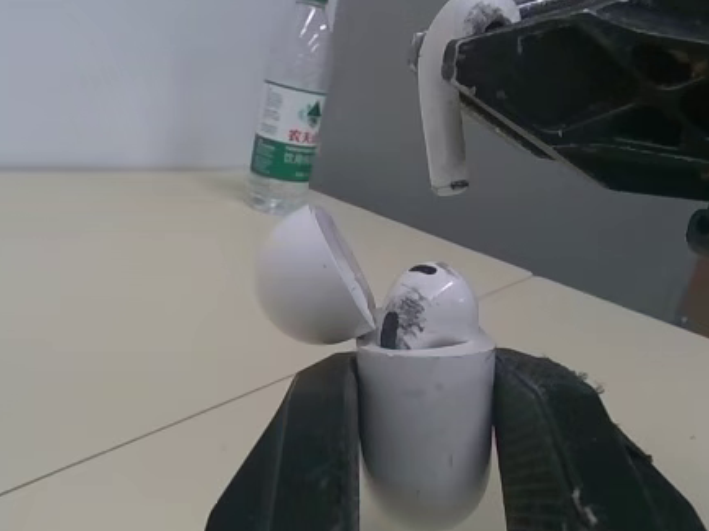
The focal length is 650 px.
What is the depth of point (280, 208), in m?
0.66
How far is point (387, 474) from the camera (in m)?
0.09
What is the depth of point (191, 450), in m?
0.26
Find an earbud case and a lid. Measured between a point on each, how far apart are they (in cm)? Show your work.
Earbud case: at (420, 435), depth ≈ 8.7 cm
Lid: at (307, 273), depth ≈ 8.8 cm
Offset across the image ≈ 2.7 cm
Depth offset = 8.8 - 8.7 = 0.1 cm
Total distance = √(offset across the image² + depth offset²) = √(2.7² + 0.1²) = 2.7 cm
